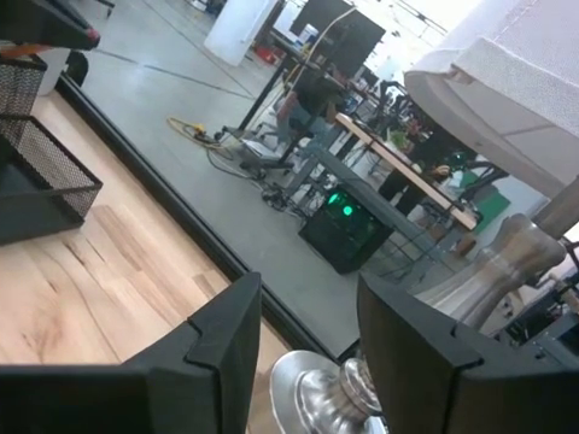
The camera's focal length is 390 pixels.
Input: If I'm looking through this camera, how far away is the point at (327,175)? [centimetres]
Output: about 316.2 cm
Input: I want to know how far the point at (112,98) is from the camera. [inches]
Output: about 111.6 in
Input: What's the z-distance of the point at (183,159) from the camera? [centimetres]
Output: about 273.9 cm
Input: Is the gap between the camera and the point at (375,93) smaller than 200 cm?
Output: no
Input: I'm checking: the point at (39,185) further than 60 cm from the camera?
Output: no
